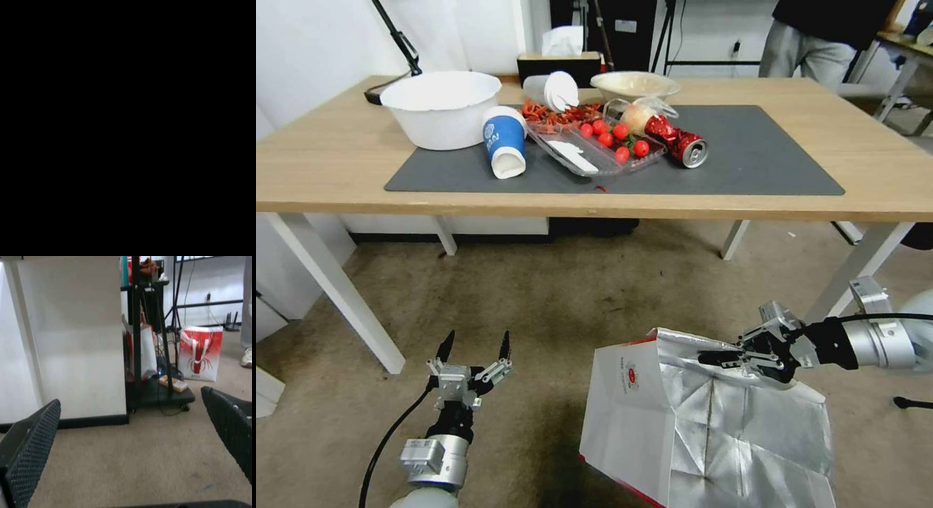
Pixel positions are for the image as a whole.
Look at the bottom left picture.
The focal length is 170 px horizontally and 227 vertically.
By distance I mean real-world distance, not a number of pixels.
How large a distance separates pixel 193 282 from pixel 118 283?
2370mm

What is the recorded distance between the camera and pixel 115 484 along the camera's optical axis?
26.51 inches

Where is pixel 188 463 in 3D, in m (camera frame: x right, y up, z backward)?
(0.266, -0.263, -0.741)

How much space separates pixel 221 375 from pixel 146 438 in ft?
3.042

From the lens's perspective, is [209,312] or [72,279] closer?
[72,279]

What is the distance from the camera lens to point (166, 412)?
1049 mm

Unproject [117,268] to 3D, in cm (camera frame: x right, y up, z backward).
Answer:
(-4.0, 37.5, -75.3)

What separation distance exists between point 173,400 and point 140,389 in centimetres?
19.3

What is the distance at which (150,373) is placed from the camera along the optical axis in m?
1.156

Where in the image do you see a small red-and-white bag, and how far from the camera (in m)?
[200,354], 1.305 m

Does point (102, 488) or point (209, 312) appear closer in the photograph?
point (102, 488)

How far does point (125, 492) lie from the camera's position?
645 millimetres

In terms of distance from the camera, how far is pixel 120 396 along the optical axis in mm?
928

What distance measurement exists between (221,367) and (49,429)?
1.731 meters

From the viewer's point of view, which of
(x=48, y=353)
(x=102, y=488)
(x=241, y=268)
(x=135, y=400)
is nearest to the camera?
(x=102, y=488)

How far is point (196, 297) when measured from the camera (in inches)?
109.69

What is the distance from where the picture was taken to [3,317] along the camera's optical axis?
769mm

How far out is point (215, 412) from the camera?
107 mm
